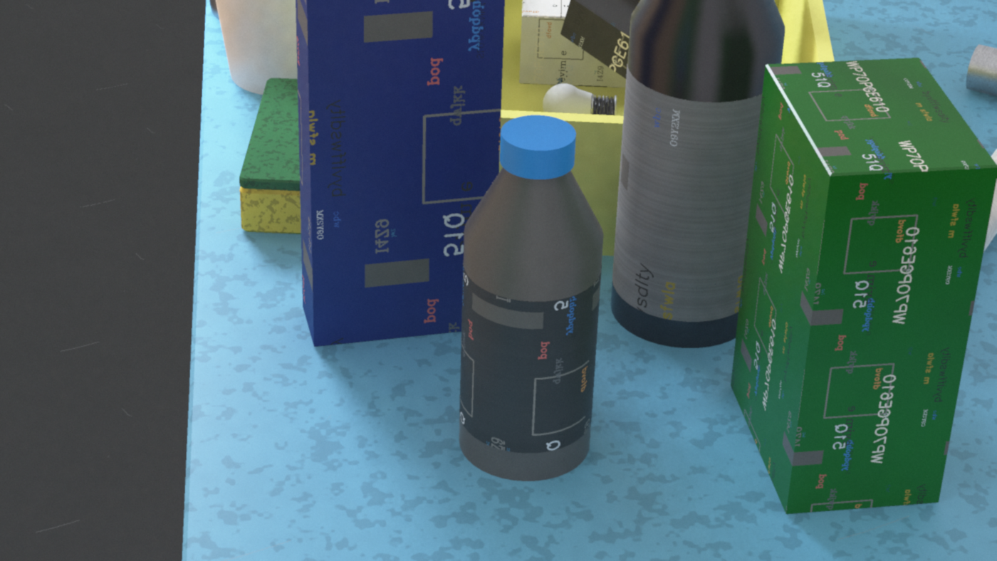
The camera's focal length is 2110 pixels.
Quick check: how far is the bulb at (577, 102) from the surface at (725, 338)? No need to be exact. Don't use digits. Two hundred thirteen millimetres
Depth-wise, how much farther is the bulb at (577, 102) than the surface at (229, 516)? No need to be exact. Don't use digits. Two hundred seventy-nine millimetres
distance camera the bottle at (530, 310)
No need to be exact. Don't use digits. Eight hundred fifty millimetres
